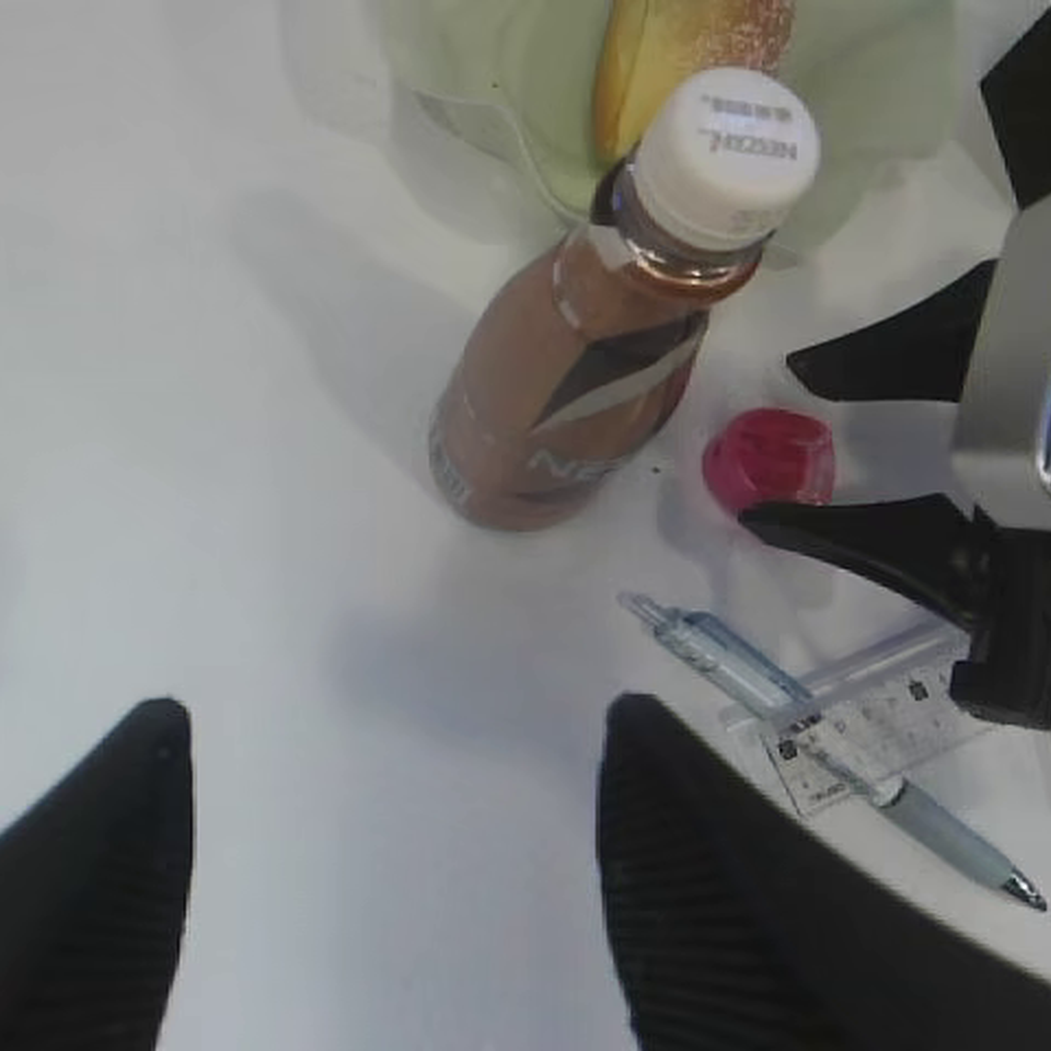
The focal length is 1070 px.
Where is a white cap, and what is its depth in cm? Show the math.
Pixel: (730, 152)
Edges: (660, 109), (789, 208)
Size in pixels = √((789 − 660)² + (208 − 109)²) = 163 px
True size ≈ 3.0 cm
Distance = focal length × true size / size in pixels = 1070 × 3.0 / 163 = 19.7 cm
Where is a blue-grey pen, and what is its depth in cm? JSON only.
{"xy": [695, 636], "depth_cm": 33.5}
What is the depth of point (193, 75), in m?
0.392
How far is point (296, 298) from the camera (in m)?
0.366
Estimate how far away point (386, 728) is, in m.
0.319
